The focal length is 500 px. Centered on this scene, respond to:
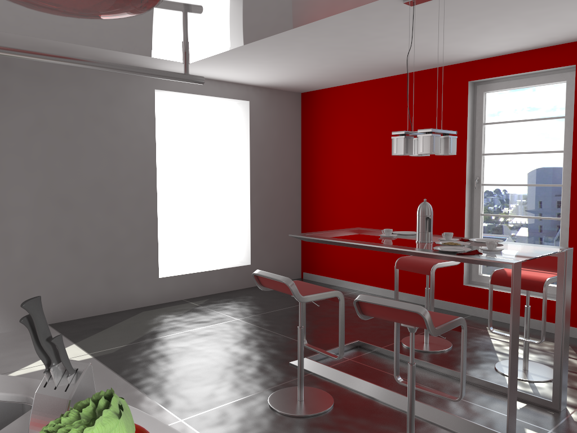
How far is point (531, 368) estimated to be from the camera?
3711mm

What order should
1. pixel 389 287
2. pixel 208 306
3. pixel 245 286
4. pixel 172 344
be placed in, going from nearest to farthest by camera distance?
pixel 172 344 < pixel 208 306 < pixel 389 287 < pixel 245 286

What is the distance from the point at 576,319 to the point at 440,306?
1.35 metres

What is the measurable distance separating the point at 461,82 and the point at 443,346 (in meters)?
2.69

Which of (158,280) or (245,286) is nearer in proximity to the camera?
(158,280)

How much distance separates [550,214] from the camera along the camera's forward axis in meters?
4.68

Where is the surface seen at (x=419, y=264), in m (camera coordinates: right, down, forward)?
(1.08, 0.40, 4.10)

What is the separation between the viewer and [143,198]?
18.0 ft

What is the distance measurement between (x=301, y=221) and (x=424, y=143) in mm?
4030

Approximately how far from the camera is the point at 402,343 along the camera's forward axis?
4.28 m

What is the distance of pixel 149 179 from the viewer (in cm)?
551

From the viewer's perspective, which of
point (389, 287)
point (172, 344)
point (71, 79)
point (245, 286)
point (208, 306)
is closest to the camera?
point (172, 344)

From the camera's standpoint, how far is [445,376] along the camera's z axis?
141 inches

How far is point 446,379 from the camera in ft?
11.6

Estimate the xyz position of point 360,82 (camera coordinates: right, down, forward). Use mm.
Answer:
(889, -1643, 6136)

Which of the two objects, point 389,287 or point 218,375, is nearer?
point 218,375

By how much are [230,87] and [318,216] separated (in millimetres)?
2050

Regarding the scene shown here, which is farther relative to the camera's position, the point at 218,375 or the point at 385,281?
the point at 385,281

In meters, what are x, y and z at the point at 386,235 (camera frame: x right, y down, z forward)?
(0.70, 0.14, 3.60)

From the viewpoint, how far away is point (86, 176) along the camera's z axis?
5.06 metres

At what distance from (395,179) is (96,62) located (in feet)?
17.6

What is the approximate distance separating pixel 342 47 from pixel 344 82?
1642 millimetres

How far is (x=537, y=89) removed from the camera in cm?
471
